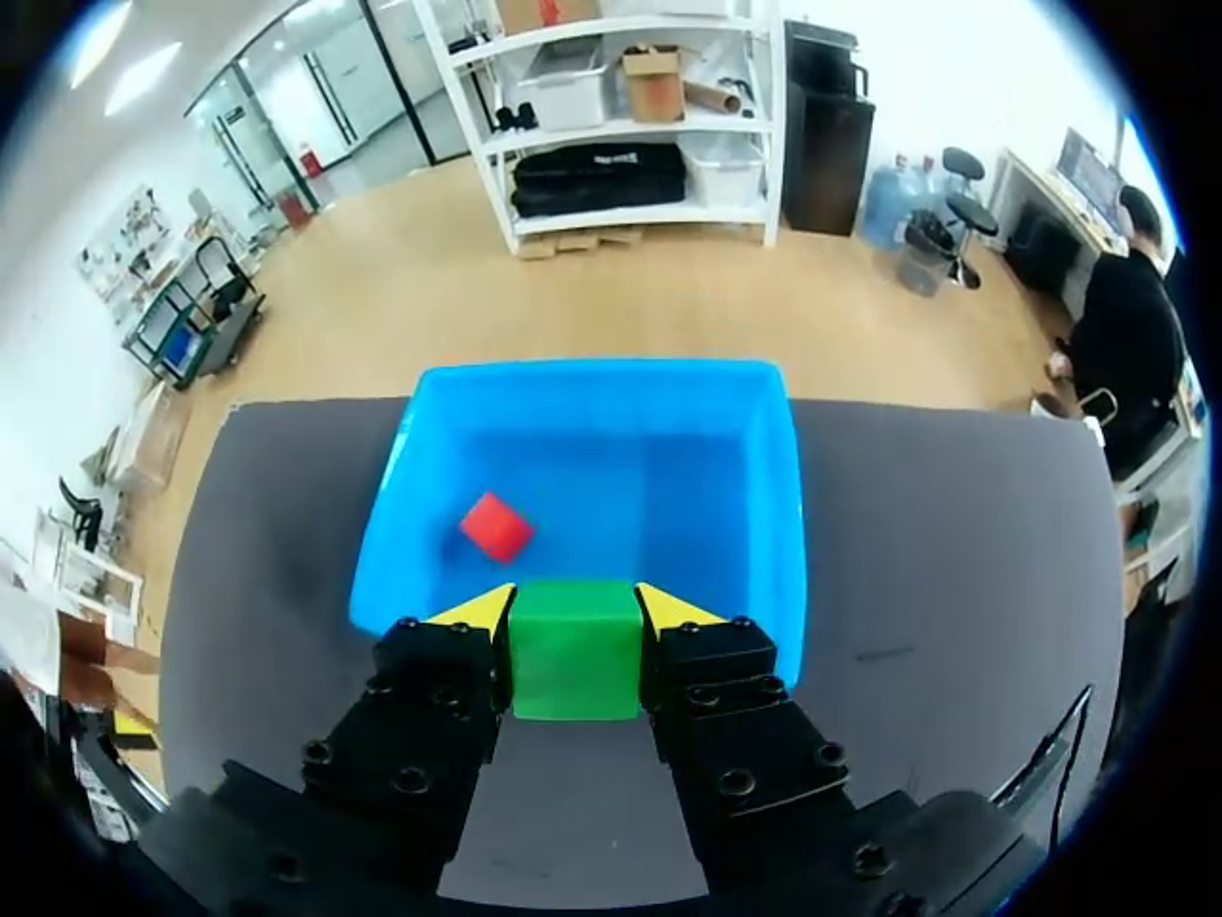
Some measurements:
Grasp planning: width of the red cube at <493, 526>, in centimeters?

3.9

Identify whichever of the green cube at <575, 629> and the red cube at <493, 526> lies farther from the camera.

red cube

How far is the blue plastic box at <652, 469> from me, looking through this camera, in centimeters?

26.4

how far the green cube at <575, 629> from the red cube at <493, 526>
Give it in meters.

0.154

